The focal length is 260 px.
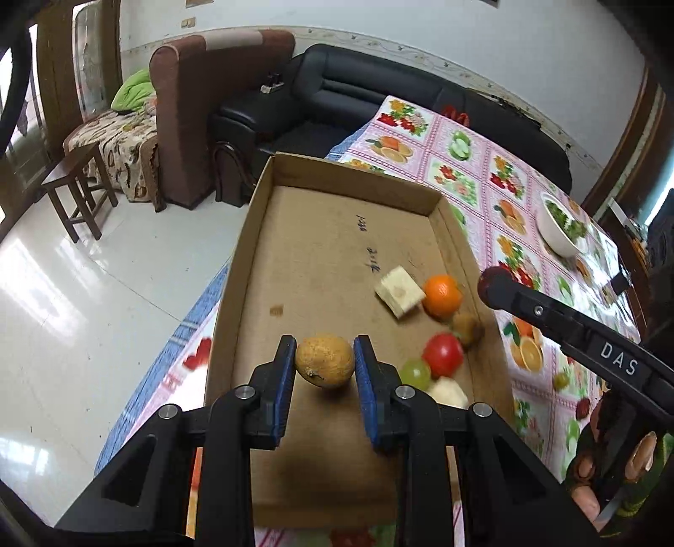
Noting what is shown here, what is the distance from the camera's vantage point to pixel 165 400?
13.6cm

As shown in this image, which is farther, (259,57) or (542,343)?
(259,57)

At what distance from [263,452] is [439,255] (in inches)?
9.76

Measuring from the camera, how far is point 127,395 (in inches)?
27.94

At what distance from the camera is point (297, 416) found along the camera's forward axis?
0.148 metres

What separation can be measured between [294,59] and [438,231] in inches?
61.66

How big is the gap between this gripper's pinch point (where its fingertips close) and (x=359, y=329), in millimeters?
68

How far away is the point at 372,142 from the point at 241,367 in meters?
0.387

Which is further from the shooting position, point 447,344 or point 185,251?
point 185,251

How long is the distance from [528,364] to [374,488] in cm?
21.1

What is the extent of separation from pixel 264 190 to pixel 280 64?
5.076 feet

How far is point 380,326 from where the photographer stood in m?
0.198

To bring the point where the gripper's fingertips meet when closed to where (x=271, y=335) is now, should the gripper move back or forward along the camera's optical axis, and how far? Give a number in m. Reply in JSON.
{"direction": "forward", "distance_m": 0.047}

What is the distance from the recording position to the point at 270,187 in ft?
0.845

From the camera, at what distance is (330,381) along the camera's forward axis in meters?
0.110

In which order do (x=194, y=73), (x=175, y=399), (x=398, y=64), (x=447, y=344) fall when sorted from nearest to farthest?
(x=175, y=399), (x=447, y=344), (x=194, y=73), (x=398, y=64)

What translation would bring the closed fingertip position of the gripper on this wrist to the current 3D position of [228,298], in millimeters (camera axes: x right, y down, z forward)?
(-60, -21, 26)

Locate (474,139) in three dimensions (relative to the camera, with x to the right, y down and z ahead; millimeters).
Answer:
(317, -288, 424)

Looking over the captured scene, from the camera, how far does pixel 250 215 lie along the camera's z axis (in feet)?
0.646

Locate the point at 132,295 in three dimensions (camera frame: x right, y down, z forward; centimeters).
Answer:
(-88.2, 8.9, 95.2)

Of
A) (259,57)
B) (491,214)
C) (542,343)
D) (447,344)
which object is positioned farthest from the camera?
(259,57)

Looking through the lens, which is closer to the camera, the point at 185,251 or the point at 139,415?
the point at 139,415

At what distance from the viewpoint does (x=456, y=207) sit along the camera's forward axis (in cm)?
33.2

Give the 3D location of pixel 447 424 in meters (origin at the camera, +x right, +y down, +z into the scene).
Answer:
(0.039, 0.047, 0.065)

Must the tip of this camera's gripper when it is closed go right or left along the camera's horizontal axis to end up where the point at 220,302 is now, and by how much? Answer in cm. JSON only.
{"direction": "left", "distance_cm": 6.1}

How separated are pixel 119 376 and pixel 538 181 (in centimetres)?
148.9

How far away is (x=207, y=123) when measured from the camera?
1.012 meters
